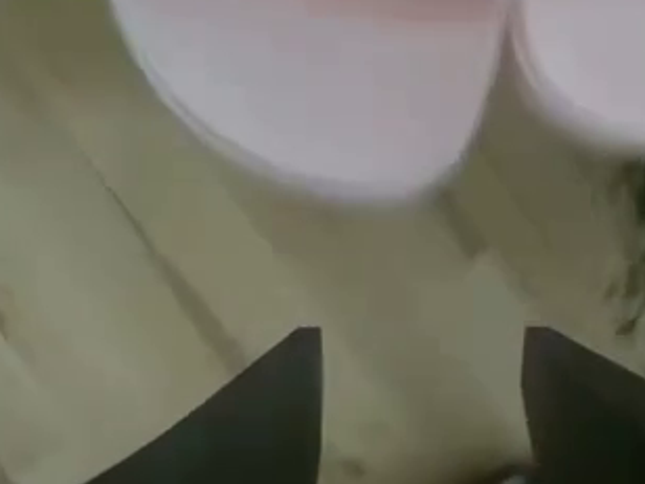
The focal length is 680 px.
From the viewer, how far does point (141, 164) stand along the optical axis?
347 millimetres

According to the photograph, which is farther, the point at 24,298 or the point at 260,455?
the point at 24,298

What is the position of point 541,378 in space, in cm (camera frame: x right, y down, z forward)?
(3.1, 1.9, 9.5)

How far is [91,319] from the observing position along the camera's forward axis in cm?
35.8

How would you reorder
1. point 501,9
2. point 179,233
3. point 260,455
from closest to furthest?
point 260,455 < point 501,9 < point 179,233

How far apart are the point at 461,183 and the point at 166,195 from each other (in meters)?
0.150

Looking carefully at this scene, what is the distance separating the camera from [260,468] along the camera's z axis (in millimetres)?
66

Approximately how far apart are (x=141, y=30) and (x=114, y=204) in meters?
0.208

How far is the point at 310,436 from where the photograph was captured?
9.4 centimetres

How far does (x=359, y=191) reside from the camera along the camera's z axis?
16.9 centimetres

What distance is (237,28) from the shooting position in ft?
0.530

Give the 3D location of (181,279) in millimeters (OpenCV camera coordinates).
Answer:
(-72, 19, 354)

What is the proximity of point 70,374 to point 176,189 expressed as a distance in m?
0.112

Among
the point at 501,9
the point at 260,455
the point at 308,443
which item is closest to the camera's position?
the point at 260,455

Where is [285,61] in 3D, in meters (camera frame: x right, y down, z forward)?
(-0.009, -0.044, 0.166)

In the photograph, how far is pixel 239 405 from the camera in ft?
0.254

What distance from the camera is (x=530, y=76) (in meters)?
0.170

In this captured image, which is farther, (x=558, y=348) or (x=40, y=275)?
(x=40, y=275)

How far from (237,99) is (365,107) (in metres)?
0.032

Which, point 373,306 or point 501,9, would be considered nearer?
point 501,9

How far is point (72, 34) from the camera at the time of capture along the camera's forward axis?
1.113 feet

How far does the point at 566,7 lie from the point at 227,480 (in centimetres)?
14.5

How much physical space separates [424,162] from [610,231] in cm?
21.3
